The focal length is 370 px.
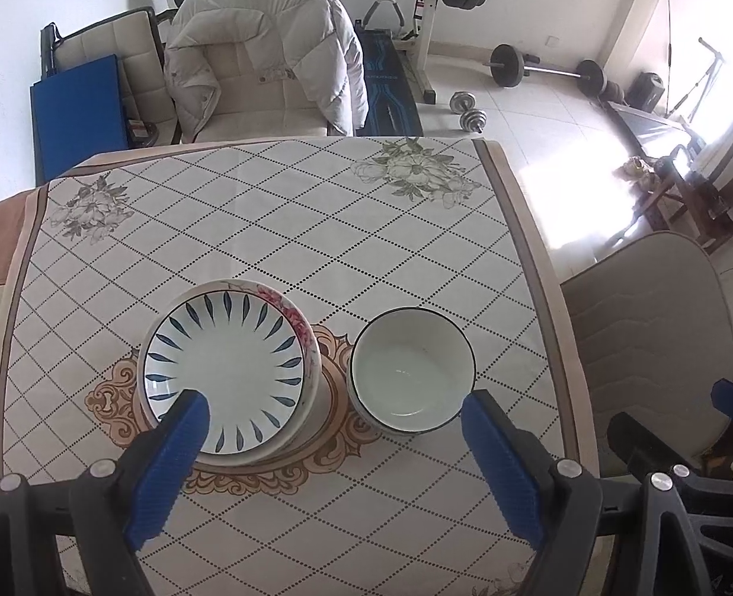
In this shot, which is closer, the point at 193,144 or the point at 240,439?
the point at 240,439

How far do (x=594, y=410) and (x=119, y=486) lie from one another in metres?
0.736

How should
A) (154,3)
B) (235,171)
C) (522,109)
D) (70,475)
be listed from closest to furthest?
1. (70,475)
2. (235,171)
3. (154,3)
4. (522,109)

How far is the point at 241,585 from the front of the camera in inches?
11.42

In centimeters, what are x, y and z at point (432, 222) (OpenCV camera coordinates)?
(9.4, -10.6, 50.0)

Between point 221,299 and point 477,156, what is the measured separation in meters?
0.463

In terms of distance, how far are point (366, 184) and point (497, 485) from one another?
0.481 m

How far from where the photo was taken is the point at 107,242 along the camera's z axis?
44.3 cm

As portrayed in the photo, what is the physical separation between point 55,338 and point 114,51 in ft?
3.043

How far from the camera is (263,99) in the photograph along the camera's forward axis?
0.955 metres

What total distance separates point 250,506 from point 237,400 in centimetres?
12.1

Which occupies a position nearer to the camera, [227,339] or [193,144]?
[227,339]

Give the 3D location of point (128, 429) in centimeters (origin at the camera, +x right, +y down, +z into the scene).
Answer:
(-28.0, 16.0, 34.6)

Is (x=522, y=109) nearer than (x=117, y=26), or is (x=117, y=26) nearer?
(x=117, y=26)

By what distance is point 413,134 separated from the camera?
4.764 ft

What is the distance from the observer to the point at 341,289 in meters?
0.445

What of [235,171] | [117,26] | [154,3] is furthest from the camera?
[154,3]

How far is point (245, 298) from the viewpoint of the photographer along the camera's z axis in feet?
1.263

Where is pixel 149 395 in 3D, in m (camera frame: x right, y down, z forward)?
(-0.228, 0.105, 0.326)

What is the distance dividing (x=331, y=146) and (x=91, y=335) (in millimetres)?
459

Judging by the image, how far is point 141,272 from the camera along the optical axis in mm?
429

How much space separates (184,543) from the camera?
0.302 meters

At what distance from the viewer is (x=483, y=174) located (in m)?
0.550
